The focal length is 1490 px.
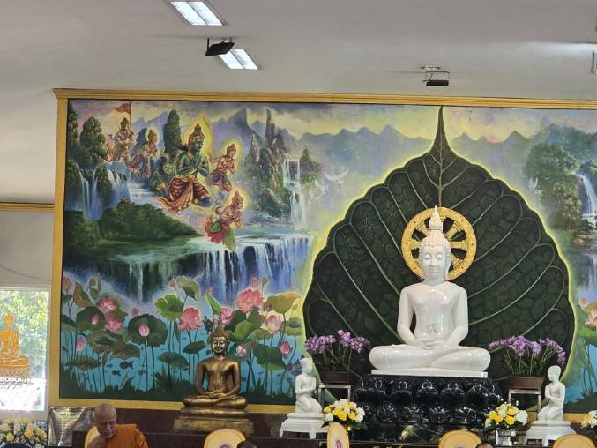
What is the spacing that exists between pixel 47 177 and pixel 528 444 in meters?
7.59

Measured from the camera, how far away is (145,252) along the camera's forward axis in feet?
41.7

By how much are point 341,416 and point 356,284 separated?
6.12 feet

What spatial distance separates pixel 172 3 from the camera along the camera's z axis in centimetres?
1021

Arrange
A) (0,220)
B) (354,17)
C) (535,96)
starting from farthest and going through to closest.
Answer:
(0,220) → (535,96) → (354,17)

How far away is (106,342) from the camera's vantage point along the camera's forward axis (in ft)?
41.6

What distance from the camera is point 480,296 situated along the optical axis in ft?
41.5

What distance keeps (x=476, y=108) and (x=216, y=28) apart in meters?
2.86

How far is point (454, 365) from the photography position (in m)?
12.0

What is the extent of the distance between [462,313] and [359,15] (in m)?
3.15

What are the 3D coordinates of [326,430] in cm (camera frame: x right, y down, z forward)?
(21, 154, 1104)

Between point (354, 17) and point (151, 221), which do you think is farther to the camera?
point (151, 221)

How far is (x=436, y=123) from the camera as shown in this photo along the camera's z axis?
502 inches

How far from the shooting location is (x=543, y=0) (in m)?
9.68

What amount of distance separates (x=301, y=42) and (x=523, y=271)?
2.96 m

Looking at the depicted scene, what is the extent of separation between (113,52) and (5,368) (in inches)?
308

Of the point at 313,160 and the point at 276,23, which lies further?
the point at 313,160

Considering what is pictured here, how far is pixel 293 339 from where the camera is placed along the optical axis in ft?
41.3

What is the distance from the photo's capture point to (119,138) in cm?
1285

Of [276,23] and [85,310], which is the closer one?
[276,23]

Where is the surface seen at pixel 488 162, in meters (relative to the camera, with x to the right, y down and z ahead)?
(1.62, -0.52, 12.66)

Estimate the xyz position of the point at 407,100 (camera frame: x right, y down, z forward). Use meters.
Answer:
(0.94, -1.06, 12.76)

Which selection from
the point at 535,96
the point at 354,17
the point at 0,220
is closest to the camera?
the point at 354,17
